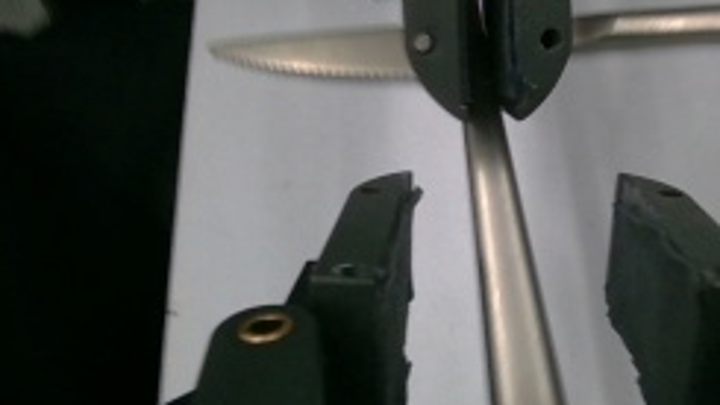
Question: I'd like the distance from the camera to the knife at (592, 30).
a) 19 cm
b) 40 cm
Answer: a) 19 cm

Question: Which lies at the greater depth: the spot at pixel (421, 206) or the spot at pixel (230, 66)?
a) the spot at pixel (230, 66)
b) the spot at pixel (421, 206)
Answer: a) the spot at pixel (230, 66)

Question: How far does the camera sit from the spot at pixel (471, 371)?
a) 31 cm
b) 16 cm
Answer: b) 16 cm

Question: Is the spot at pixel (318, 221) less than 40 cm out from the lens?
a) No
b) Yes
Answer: b) Yes

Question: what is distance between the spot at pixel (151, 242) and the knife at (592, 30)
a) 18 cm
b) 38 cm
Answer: a) 18 cm

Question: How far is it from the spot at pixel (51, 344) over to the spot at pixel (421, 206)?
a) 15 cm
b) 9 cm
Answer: a) 15 cm

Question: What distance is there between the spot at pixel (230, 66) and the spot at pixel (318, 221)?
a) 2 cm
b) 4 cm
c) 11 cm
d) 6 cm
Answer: d) 6 cm

